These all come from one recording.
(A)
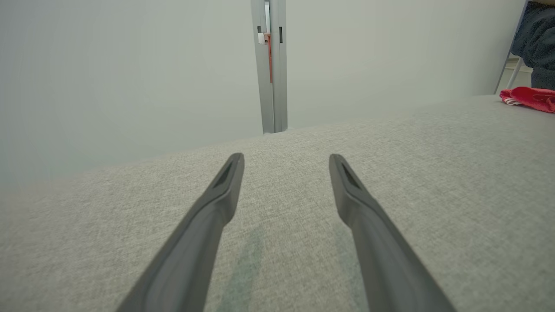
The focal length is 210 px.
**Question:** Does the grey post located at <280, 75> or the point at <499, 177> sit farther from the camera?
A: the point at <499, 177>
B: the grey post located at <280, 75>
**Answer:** B

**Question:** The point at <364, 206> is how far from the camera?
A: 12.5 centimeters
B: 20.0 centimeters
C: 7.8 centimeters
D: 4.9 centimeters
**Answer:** C

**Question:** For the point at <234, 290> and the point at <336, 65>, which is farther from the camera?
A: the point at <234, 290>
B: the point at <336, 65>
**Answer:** B

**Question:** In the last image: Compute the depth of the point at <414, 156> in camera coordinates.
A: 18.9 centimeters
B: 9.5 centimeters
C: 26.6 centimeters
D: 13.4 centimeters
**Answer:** A

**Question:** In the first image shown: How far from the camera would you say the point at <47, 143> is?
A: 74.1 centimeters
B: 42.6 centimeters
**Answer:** B

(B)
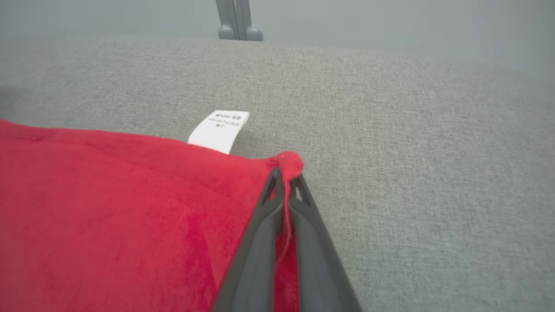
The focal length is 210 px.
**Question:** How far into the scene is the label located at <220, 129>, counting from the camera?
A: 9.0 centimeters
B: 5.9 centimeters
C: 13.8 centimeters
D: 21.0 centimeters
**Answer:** C

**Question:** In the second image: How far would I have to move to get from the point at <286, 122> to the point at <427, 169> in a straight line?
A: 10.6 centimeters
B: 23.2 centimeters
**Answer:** A

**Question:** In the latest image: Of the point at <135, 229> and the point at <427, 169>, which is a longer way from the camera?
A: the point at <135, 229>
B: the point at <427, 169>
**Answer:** B

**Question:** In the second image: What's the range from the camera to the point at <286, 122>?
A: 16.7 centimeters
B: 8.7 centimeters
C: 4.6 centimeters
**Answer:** A

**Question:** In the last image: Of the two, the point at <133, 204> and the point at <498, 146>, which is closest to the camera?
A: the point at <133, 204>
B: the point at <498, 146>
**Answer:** A

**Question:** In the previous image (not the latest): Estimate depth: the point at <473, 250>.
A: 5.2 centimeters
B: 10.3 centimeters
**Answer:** B

